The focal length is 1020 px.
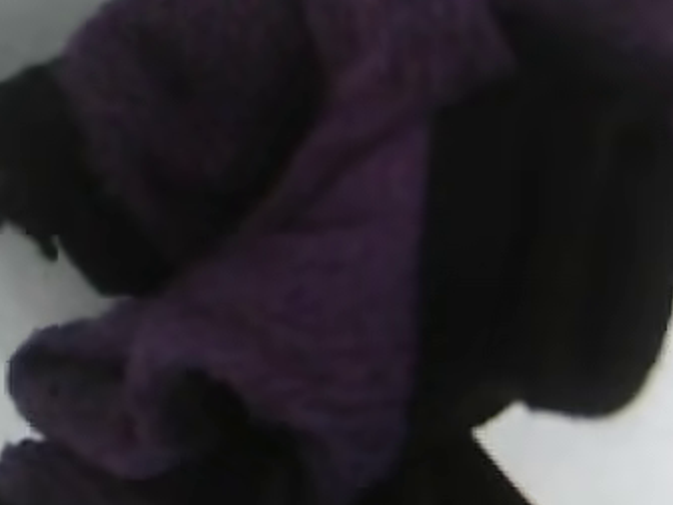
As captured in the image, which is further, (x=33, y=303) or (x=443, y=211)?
(x=33, y=303)

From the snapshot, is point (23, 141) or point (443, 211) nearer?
point (443, 211)

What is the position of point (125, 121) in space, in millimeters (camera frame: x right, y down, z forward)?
(-26, -16, 124)

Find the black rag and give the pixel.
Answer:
[375,243]

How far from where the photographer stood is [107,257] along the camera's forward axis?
0.437ft

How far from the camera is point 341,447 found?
0.098 metres

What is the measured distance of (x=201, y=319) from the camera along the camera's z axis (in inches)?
4.02

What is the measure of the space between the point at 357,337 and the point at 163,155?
0.041 meters

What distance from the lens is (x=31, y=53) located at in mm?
129

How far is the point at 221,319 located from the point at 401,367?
0.018 meters

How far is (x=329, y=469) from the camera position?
99 mm

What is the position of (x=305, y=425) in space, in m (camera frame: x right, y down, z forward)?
(-0.003, 0.016, 0.098)

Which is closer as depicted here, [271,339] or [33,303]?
[271,339]

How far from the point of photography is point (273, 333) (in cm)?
10.0

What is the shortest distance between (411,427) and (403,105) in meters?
0.032

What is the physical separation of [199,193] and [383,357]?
4.0 centimetres

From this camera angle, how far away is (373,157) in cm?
10.4

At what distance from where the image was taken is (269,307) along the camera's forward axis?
10.1 centimetres
